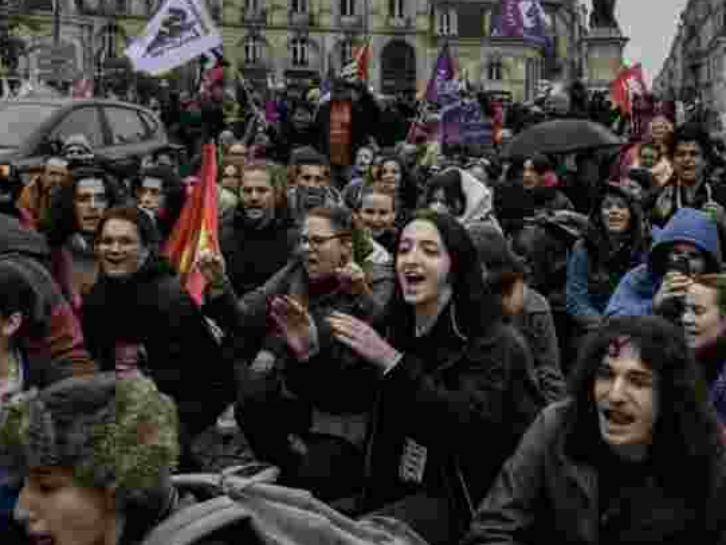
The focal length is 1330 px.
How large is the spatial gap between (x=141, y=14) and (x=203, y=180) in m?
75.3

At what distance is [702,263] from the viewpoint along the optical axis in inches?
247

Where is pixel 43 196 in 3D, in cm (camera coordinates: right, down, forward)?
(-231, -55, 976)

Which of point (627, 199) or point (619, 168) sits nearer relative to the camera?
point (627, 199)

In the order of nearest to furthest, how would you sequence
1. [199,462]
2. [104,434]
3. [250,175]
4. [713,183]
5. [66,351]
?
[104,434]
[66,351]
[199,462]
[250,175]
[713,183]

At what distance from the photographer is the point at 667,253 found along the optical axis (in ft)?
21.3

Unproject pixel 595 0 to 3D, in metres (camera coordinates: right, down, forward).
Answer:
(5.92, -6.93, 33.68)

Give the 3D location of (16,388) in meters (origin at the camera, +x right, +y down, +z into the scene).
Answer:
(-1.16, 0.39, 4.51)

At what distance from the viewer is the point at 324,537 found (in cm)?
321

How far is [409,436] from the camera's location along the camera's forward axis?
4.67 m

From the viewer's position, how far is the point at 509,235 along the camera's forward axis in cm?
1010

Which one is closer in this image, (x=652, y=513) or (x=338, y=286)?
(x=652, y=513)

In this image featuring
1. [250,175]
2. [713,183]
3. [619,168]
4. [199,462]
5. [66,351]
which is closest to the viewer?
[66,351]

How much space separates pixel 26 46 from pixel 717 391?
49.4 meters

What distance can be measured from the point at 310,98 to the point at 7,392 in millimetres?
16296

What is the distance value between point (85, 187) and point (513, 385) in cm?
330

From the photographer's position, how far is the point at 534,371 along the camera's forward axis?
5.21 metres

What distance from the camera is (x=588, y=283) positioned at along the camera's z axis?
26.3ft

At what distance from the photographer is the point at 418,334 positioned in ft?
16.5

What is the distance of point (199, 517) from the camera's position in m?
3.06

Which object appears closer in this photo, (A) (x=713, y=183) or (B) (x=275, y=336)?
(B) (x=275, y=336)

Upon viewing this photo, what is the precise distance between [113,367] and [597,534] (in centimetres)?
289

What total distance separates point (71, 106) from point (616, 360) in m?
10.5
